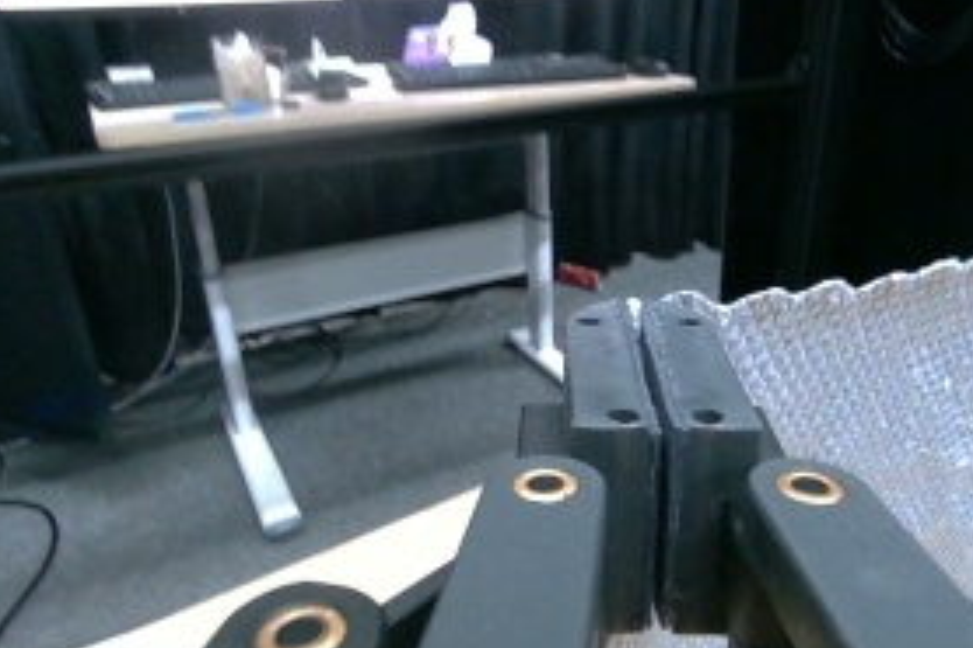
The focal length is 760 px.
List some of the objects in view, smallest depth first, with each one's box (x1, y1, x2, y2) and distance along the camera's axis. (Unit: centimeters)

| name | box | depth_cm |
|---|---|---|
| black keyboard | [88, 67, 368, 109] | 126.0 |
| black keyboard | [385, 56, 626, 91] | 139.2 |
| white desk | [91, 67, 693, 536] | 155.2 |

